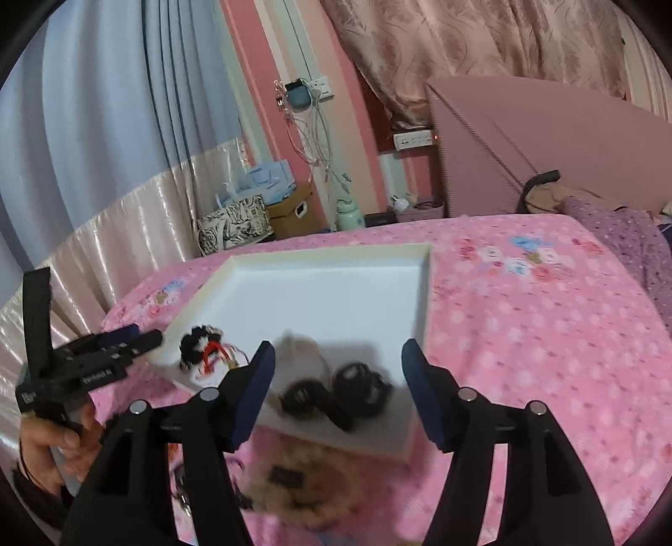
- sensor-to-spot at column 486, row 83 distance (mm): 593
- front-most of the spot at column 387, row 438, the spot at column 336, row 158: spot at column 387, row 438
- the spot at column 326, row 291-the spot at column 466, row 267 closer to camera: spot at column 466, row 267
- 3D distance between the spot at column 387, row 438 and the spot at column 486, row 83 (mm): 1015
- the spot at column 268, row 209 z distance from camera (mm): 859
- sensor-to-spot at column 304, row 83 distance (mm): 774
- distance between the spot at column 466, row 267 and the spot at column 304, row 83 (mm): 911
